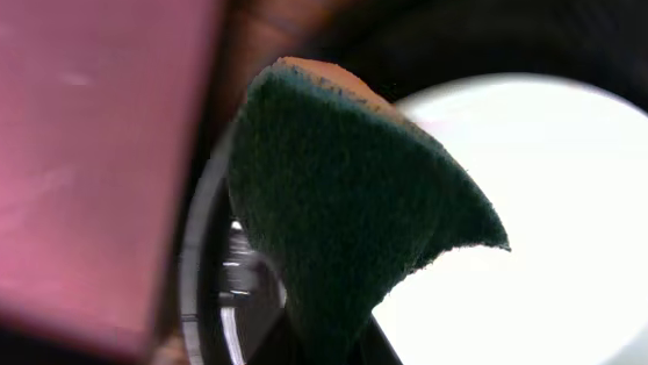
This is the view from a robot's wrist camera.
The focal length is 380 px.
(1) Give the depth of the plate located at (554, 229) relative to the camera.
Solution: about 17.7 cm
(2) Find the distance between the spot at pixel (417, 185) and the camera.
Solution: about 7.9 cm
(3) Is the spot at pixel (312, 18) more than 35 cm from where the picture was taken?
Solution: nope
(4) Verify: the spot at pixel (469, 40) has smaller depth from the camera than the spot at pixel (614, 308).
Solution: yep
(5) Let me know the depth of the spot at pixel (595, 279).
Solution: about 18.3 cm
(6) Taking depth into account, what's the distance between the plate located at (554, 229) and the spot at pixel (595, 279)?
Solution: about 3.6 cm
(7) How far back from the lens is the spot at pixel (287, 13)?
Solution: about 16.0 cm
